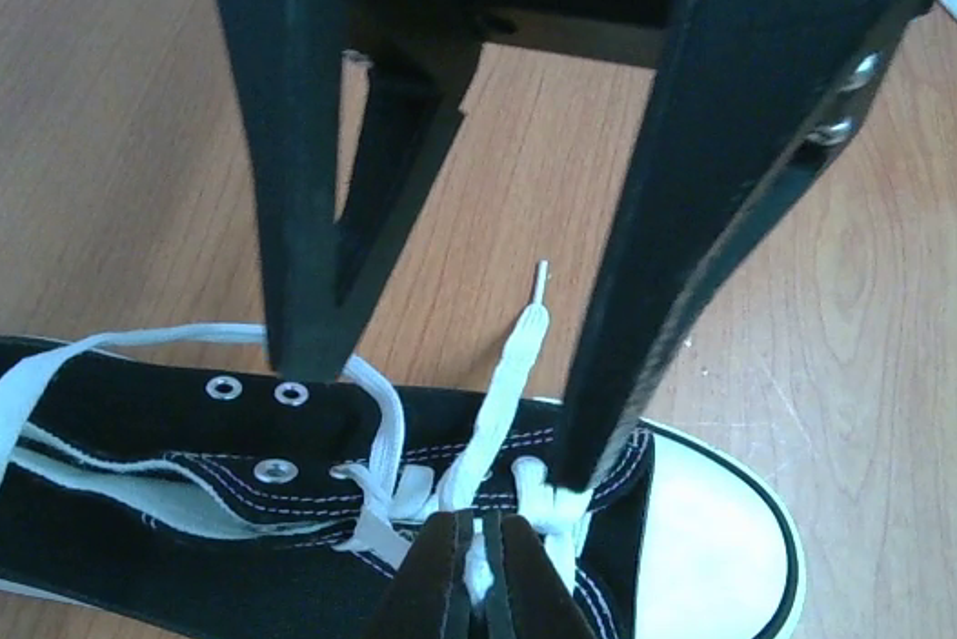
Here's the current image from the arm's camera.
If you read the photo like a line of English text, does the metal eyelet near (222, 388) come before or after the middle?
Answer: before
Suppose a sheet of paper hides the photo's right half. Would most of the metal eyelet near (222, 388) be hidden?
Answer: no
